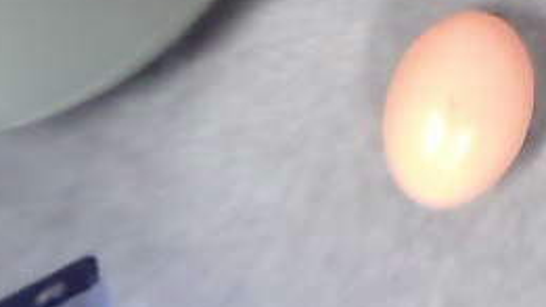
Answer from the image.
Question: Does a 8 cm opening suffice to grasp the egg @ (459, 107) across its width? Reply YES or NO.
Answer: YES

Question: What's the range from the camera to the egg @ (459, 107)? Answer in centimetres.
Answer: The camera is 27 cm from the egg @ (459, 107).

